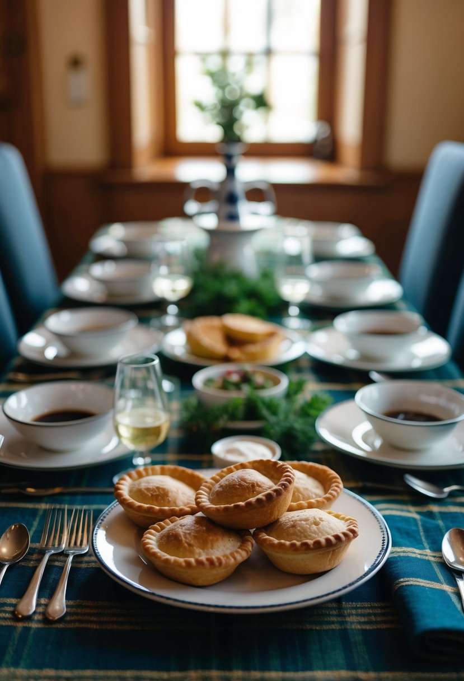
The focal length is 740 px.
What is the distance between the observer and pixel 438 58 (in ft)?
11.4

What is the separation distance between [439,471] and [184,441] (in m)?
0.37

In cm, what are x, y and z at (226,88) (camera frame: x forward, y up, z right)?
(205, 70, -1)

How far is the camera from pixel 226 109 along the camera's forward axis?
210 cm

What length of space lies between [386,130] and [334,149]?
0.55 m

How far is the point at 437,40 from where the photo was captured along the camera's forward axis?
344 cm

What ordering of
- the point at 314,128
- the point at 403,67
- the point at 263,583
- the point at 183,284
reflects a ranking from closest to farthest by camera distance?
1. the point at 263,583
2. the point at 183,284
3. the point at 403,67
4. the point at 314,128

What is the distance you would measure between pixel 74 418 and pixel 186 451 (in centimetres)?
18

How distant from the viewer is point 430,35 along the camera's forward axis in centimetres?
343

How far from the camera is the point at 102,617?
0.71 m

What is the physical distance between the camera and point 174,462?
1.05 m

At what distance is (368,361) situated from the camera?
146 cm

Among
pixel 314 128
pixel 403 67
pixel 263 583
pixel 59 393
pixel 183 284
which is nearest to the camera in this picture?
pixel 263 583

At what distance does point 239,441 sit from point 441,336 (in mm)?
1443

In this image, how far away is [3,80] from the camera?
3.47 m

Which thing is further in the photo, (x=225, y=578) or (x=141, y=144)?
(x=141, y=144)

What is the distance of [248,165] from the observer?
393cm

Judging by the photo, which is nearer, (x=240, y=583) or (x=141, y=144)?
(x=240, y=583)

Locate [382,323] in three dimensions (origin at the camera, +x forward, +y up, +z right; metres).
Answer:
(1.58, 0.04, 0.32)

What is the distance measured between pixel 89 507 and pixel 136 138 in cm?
306

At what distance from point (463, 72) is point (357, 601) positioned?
329cm

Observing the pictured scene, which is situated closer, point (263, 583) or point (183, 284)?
point (263, 583)

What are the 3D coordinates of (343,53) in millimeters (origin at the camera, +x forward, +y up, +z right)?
(3852, 1494, 580)
